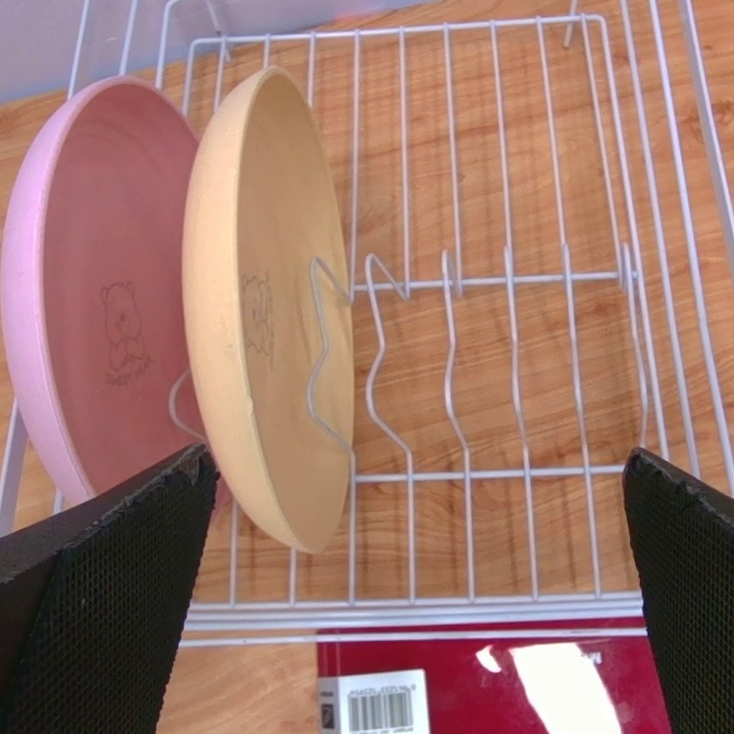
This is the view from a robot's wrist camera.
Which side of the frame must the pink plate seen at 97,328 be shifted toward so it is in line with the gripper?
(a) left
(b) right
b
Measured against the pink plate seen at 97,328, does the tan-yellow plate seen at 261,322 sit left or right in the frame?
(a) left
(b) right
b
